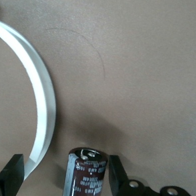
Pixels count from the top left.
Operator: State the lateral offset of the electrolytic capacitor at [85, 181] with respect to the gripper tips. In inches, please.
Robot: right: 0.6
